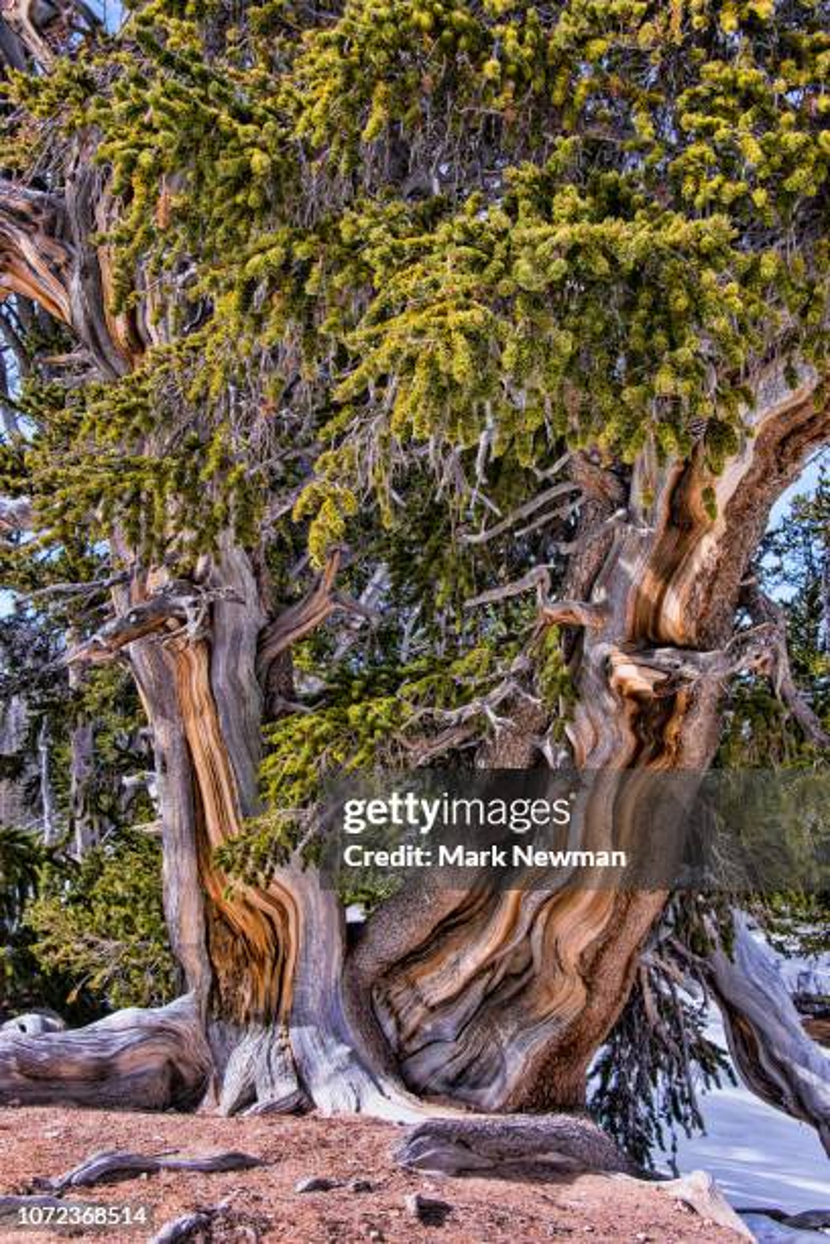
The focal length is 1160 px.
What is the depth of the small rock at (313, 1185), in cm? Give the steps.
Edge pixels: (295, 1186), (336, 1183)
Real size ≈ 16.5 cm
Size in pixels = √((336 - 295)² + (1186 - 1183)²) = 41 px
Distance = focal length · real size / size in pixels = 1160 · 16.5 / 41 = 466.8 cm
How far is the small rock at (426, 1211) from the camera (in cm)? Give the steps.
Edge pixels: (405, 1197), (447, 1220)
Real size ≈ 18.4 cm
Size in pixels = √((447 - 405)² + (1220 - 1197)²) = 48 px
Distance = focal length · real size / size in pixels = 1160 · 18.4 / 48 = 444.7 cm
